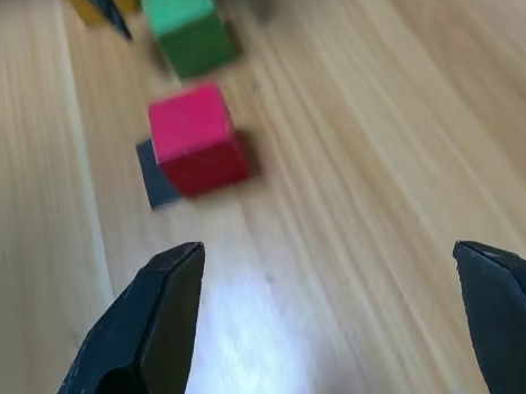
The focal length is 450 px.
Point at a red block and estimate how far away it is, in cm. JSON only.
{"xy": [196, 140], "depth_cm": 21.1}
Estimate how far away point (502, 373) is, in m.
0.10
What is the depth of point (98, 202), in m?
0.25
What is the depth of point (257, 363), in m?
0.20
